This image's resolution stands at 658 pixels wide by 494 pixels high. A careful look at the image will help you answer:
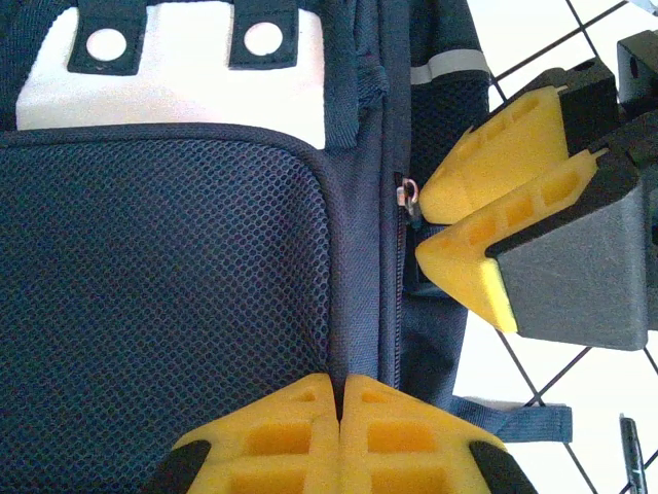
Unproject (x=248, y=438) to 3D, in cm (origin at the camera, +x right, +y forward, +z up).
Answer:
(-1.3, 6.7, -3.2)

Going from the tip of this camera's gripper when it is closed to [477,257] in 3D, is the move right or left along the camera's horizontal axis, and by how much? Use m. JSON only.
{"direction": "right", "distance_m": 0.041}

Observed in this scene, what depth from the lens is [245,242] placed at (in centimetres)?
10.9

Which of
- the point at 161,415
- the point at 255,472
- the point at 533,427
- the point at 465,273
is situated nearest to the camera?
the point at 255,472

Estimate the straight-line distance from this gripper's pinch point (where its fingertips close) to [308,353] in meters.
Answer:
0.012

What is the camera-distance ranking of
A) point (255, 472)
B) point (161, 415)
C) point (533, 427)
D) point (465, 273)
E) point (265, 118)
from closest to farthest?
point (255, 472) → point (161, 415) → point (465, 273) → point (265, 118) → point (533, 427)

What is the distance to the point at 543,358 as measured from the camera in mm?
283

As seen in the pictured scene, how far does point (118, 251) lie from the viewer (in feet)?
0.359

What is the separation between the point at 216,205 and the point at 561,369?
0.923 ft

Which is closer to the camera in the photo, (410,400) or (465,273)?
(410,400)

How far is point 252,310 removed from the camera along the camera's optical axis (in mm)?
104

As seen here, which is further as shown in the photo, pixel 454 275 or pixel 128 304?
pixel 454 275

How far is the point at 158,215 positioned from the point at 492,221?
0.097m

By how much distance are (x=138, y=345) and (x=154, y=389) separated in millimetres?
12

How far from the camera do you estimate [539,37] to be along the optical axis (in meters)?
0.304

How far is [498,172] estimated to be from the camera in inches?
6.06

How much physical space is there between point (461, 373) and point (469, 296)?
0.514 feet

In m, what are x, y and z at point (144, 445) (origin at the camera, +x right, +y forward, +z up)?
(-0.044, 0.097, -0.047)

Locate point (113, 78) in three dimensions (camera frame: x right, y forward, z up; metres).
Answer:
(-0.082, 0.154, 0.065)

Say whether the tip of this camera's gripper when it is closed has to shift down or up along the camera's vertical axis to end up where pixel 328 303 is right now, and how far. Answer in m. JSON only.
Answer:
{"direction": "up", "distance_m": 0.021}

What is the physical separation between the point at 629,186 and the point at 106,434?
0.444ft

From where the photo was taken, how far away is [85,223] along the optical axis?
0.112 meters

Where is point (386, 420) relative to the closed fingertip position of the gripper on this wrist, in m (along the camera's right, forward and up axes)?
(0.009, -0.022, 0.004)

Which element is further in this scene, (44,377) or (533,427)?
(533,427)

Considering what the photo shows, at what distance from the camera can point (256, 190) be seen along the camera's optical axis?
0.113 metres

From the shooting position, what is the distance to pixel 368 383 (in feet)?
0.279
